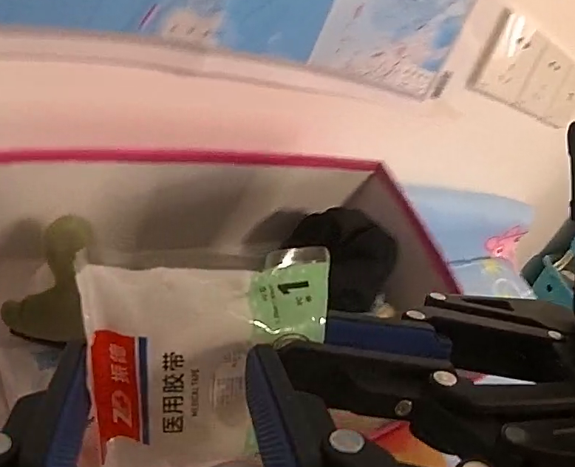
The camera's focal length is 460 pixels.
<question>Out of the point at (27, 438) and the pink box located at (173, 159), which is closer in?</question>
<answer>That's the point at (27, 438).</answer>
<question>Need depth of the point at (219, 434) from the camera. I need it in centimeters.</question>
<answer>11.8 centimeters, roughly.</answer>
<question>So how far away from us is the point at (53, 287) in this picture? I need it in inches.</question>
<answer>7.7 inches or so.</answer>
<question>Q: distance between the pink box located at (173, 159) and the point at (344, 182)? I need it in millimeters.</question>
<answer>Best guess: 141 millimeters.</answer>
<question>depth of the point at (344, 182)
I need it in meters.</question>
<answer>0.339 meters or so.</answer>
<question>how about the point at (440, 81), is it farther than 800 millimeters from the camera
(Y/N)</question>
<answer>N</answer>
